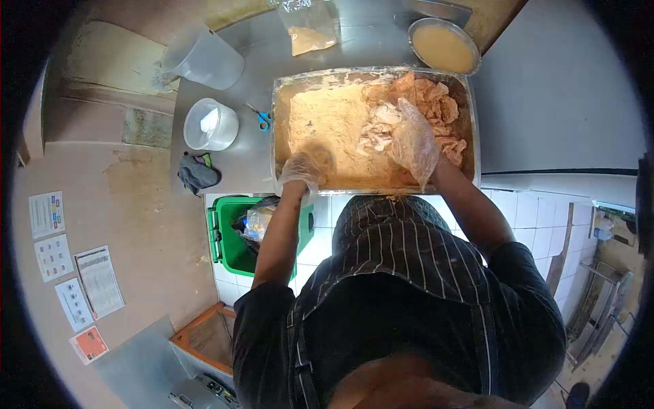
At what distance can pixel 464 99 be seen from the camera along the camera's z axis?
426 mm

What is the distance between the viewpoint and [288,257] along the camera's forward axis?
410 millimetres

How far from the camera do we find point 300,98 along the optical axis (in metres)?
0.567

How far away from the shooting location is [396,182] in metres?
0.540

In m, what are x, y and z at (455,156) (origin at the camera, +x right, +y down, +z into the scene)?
(0.317, -0.131, 0.472)

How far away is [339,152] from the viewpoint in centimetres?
57.3

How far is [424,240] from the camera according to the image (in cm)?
28.3

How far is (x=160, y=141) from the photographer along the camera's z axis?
105.5cm

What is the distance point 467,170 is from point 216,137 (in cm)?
72.8

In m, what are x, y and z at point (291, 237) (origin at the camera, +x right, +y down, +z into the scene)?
(-0.087, 0.064, 0.425)

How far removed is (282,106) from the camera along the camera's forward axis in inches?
20.85

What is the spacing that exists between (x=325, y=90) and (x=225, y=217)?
81.8 centimetres

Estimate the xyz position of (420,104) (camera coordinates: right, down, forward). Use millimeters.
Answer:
(232, -272, 480)

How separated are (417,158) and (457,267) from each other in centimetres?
22.1

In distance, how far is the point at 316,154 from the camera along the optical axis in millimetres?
551
